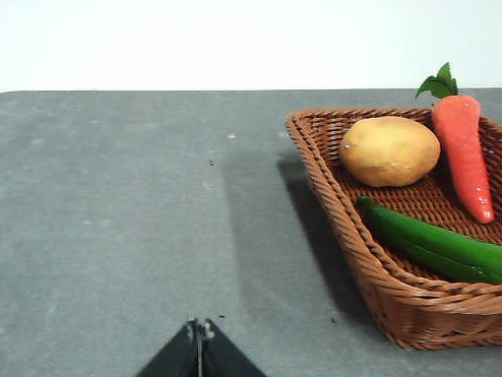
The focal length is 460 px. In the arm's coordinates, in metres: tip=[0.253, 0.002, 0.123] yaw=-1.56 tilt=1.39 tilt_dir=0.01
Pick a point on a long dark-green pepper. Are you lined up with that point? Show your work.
Long dark-green pepper: at (441, 244)
Where the gripper would land, going straight down: below the picture
Gap right in the picture ≈ 0.163 m
Gap up in the picture ≈ 0.164 m
Picture right, in the arm's axes = (cos(yaw), sin(yaw)) = (cos(-1.56), sin(-1.56)) = (0.011, -1.000)
Picture up, in the arm's axes = (-sin(yaw), cos(yaw)) = (1.000, 0.011)
Move = gap right × picture right + gap up × picture up = 0.163 × (0.011, -1.000) + 0.164 × (1.000, 0.011) = (0.166, -0.161) m
Goal = tip + move = (0.253, 0.002) + (0.166, -0.161) = (0.419, -0.159) m
Length of the move = √(0.166² + (-0.161)²) = 0.231 m
Lined up (within 0.02 m)? 0.231 ≥ 0.02, so no
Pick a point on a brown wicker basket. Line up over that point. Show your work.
Brown wicker basket: at (375, 265)
Where the gripper would land, going straight down: below the picture
Gap right in the picture ≈ 0.097 m
Gap up in the picture ≈ 0.110 m
Picture right, in the arm's axes = (cos(yaw), sin(yaw)) = (cos(-1.56), sin(-1.56)) = (0.011, -1.000)
Picture up, in the arm's axes = (-sin(yaw), cos(yaw)) = (1.000, 0.011)
Move = gap right × picture right + gap up × picture up = 0.097 × (0.011, -1.000) + 0.110 × (1.000, 0.011) = (0.111, -0.096) m
Goal = tip + move = (0.253, 0.002) + (0.111, -0.096) = (0.364, -0.094) m
Length of the move = √(0.111² + (-0.096)²) = 0.147 m
Already lined up (within 0.02 m)? 0.147 ≥ 0.02, so no
